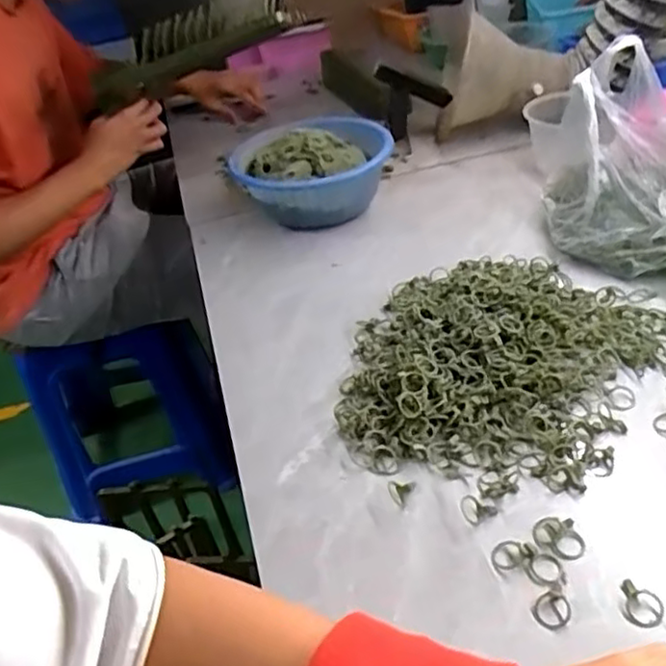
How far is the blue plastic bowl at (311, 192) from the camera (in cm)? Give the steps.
Opposite edges: (233, 181), (394, 141)
Physical size ≈ 24.2 cm
Apparent size = √((394 - 233)² + (181 - 141)²) = 166 px
Focal length ≈ 650 px
Distance = focal length · physical size / apparent size = 650 · 24.2 / 166 = 94.8 cm
